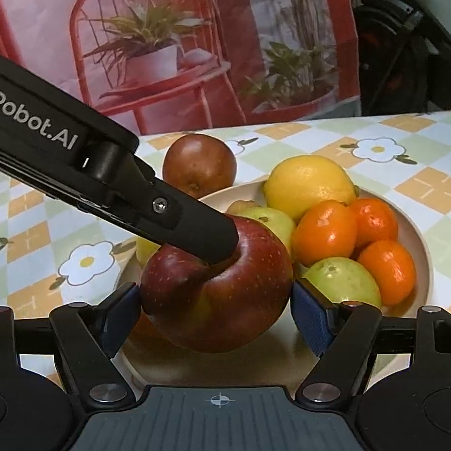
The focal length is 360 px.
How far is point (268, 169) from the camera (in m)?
0.360
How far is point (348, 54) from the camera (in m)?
1.124
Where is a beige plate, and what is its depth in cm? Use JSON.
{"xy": [279, 358], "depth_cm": 17.7}
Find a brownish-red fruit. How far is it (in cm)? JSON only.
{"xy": [198, 166], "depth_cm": 30.2}
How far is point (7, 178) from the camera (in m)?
0.541
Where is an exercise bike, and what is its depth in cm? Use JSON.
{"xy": [414, 67], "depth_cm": 102.7}
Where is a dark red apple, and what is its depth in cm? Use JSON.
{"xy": [206, 308], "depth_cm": 12.3}
